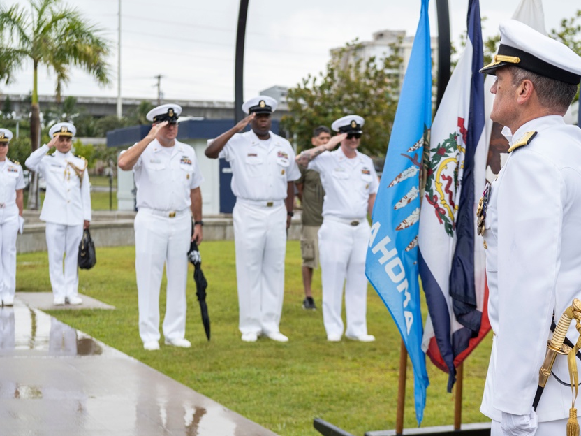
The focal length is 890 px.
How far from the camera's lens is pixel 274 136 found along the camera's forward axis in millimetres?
9249

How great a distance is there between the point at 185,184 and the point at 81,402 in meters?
2.91

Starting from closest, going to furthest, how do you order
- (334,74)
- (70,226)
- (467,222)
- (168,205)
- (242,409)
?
1. (467,222)
2. (242,409)
3. (168,205)
4. (70,226)
5. (334,74)

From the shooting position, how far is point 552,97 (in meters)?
2.84

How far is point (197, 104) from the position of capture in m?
70.9

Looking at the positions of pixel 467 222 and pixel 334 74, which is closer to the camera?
pixel 467 222

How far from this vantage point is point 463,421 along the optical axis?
20.6ft

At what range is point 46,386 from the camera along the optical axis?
6552 millimetres

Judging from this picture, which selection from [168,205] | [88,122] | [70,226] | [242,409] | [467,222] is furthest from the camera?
[88,122]

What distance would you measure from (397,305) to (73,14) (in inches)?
843

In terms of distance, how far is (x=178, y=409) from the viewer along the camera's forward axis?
6034mm

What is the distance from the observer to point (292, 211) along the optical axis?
990cm

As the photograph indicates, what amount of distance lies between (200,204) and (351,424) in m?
3.67

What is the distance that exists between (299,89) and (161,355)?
18.9 metres

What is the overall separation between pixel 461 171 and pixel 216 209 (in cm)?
2740

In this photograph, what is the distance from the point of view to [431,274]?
4772mm

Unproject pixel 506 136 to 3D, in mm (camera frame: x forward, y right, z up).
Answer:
(4327, 1058, 398)

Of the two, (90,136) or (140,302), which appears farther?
(90,136)

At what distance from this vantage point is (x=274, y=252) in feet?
30.2

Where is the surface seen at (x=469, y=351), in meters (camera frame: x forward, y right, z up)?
(4.83, 0.98, -0.73)

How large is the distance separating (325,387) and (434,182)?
2789 millimetres

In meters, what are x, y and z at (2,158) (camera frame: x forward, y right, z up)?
(11.31, -3.65, 0.76)

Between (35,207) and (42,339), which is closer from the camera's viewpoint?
(42,339)
